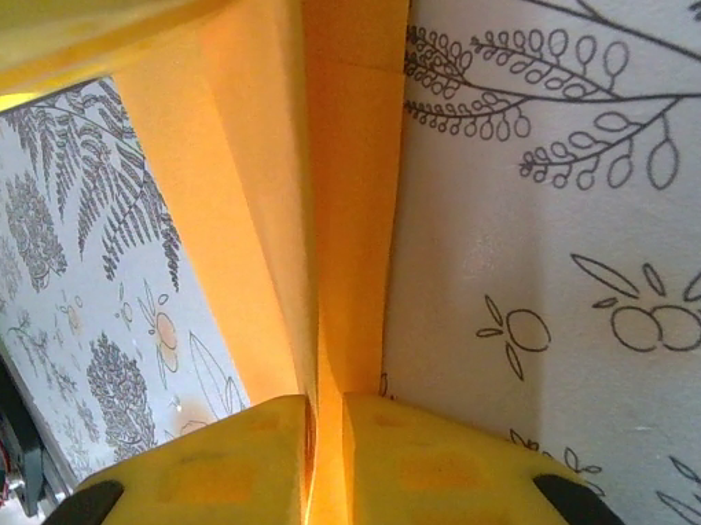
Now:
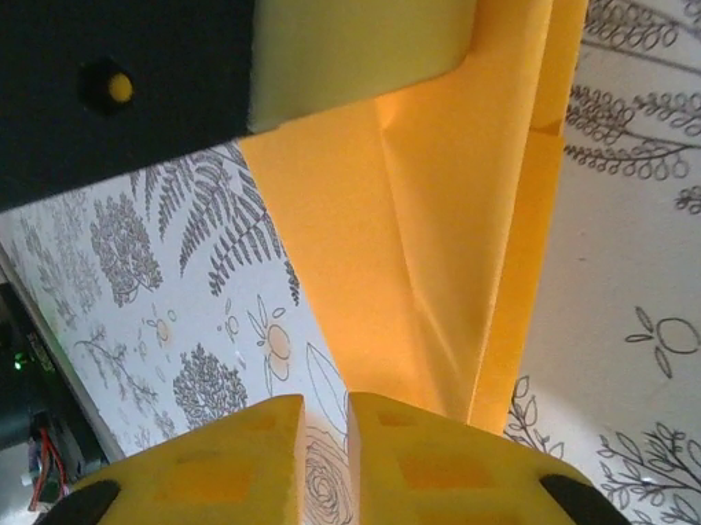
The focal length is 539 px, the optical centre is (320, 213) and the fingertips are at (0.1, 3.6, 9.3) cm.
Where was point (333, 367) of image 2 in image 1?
[213, 358]
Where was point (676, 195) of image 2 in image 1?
[520, 160]
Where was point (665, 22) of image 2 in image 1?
out of view
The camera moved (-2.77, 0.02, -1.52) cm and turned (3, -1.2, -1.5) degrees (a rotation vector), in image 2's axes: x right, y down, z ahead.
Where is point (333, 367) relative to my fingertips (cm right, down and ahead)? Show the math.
In image 1: (213, 358)
Lens distortion: small
With the camera's turn undone = (213, 358) rotated by (-3, 1.2, 1.5) degrees = (219, 385)
Disparity in x = 219 - 333 = -114 px
Pixels from centre = 219 - 320 = -101 px
Depth = (focal length · move right - pixels from centre · move ahead) / disparity = (539 · (-2.77) - (-101) · (-1.52)) / (-114) = (-1493.03 - 153.52) / (-114) = -1646.55 / (-114) = 14.4 cm
Right of the camera = (x - centre x) · depth / focal length = (333 - 320) · 14.4 / 539 = 0.3 cm
Down from the camera = (y - centre y) · depth / focal length = (367 - 213) · 14.4 / 539 = 4.1 cm
From the fingertips = (right, down, depth) - fingertips = (0.3, 4.1, 14.4) - (0.1, 3.6, 9.3) = (0.2, 0.5, 5.1) cm
Would the fingertips close on that exact spot? no
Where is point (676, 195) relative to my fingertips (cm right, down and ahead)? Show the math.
In image 1: (520, 160)
Lens distortion: small
With the camera's turn undone = (520, 160) rotated by (-3, 1.2, 1.5) degrees = (533, 193)
Disparity in x = 533 - 676 = -143 px
Pixels from centre = 533 - 320 = 213 px
Depth = (focal length · move right - pixels from centre · move ahead) / disparity = (539 · (-2.77) - 213 · (-1.52)) / (-143) = (-1493.03 - (-323.76)) / (-143) = -1169.27 / (-143) = 8.2 cm
Right of the camera = (x - centre x) · depth / focal length = (676 - 320) · 8.2 / 539 = 5.4 cm
Down from the camera = (y - centre y) · depth / focal length = (195 - 213) · 8.2 / 539 = -0.3 cm
From the fingertips = (right, down, depth) - fingertips = (5.4, -0.3, 8.2) - (0.1, 3.6, 9.3) = (5.3, -3.9, -1.1) cm
Would the fingertips close on that exact spot? no
